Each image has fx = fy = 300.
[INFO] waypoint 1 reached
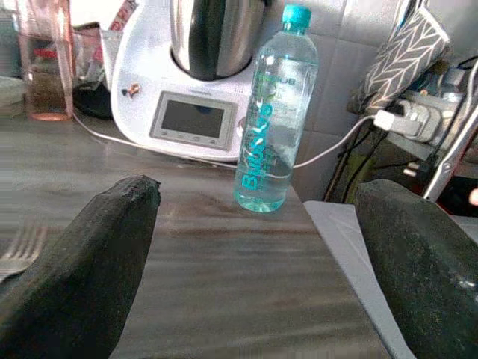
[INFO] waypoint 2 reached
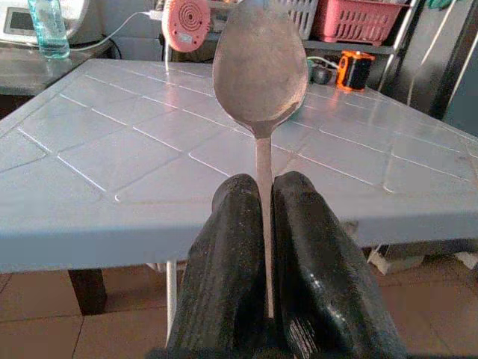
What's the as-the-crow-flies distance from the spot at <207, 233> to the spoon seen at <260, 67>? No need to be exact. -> About 0.08 m.
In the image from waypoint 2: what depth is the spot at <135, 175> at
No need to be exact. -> 0.30 m from the camera.
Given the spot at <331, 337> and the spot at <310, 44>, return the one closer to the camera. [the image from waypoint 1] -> The spot at <331, 337>, by the look of it.
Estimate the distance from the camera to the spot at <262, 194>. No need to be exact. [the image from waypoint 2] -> Estimated at 0.10 m.
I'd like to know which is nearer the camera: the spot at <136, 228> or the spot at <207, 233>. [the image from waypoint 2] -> The spot at <207, 233>, by the look of it.
